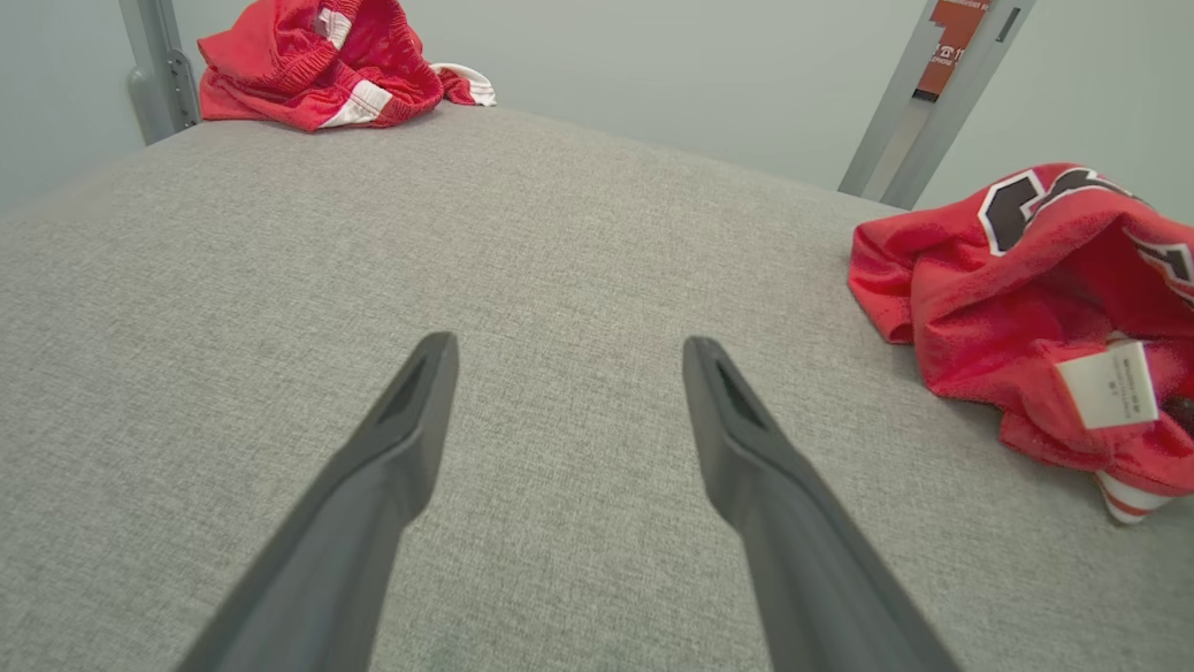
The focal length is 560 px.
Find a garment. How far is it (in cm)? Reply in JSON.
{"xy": [1035, 307], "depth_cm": 22.7}
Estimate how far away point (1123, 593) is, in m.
0.185
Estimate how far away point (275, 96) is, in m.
0.389
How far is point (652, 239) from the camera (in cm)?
31.2
